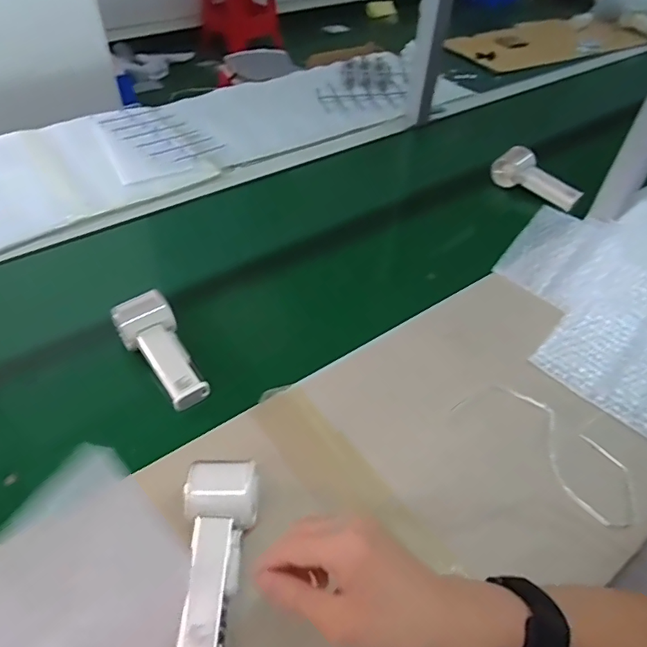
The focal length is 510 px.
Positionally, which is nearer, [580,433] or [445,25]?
[580,433]

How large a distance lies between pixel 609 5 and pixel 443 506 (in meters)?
1.859

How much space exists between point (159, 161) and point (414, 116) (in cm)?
52.0

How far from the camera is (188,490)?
43.8 cm

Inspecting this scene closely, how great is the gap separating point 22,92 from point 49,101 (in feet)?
0.181

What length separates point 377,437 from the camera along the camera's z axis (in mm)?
645

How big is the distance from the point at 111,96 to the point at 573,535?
1.282 m

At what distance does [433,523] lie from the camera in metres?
0.625

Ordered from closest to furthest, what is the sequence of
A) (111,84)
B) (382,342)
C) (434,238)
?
(382,342) → (434,238) → (111,84)

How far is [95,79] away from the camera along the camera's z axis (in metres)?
1.180

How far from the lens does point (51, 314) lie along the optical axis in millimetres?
1013

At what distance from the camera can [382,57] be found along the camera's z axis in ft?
4.162

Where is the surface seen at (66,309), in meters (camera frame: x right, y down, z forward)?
(-0.518, -0.029, 1.019)

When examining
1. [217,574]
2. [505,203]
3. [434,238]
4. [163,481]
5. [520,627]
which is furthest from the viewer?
[434,238]

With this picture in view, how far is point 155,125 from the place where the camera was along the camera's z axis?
3.028 ft

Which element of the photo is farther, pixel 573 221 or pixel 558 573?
pixel 573 221

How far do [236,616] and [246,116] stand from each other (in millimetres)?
912

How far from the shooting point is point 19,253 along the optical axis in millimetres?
758

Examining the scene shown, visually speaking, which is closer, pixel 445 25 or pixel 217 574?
pixel 217 574

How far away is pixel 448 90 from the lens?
1.249m

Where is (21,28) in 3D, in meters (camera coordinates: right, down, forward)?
(-0.646, -0.631, 1.082)

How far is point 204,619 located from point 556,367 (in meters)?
0.459

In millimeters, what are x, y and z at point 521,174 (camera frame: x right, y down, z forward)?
(336, -253, 858)
